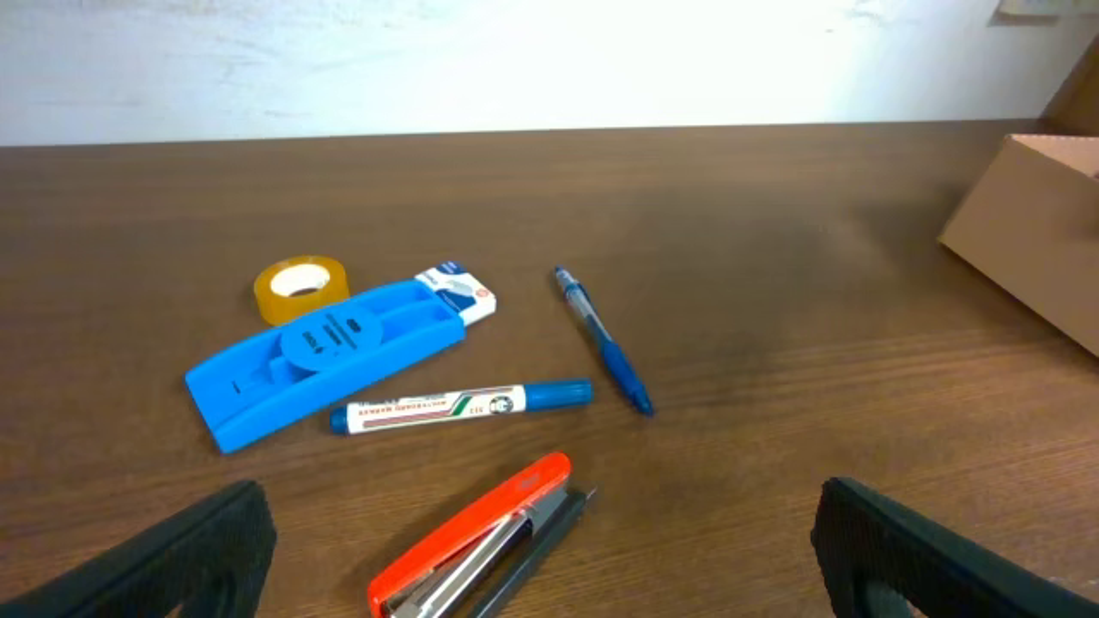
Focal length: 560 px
Question: Suppose the image is rotated so its right edge becomes the top edge. Would the blue cap @ (562, 393) be below or above the blue plastic moulding?
Answer: Above.

Question: If you number the objects in this photo along a horizontal line so that the blue cap @ (562, 393) gets a larger number than the blue plastic moulding, do you start counting from the right or left?
Answer: Left.

